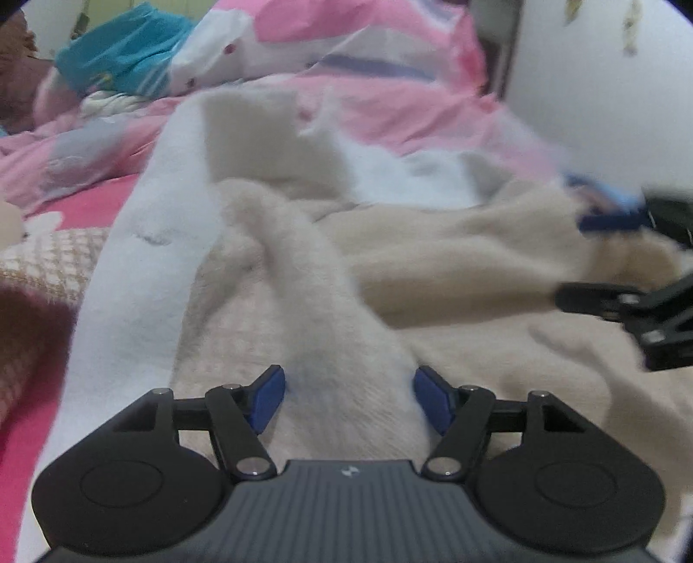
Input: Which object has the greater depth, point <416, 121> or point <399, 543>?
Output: point <416, 121>
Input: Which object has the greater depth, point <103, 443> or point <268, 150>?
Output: point <268, 150>
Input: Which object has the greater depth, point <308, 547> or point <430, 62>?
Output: point <430, 62>
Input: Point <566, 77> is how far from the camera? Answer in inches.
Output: 45.8 inches
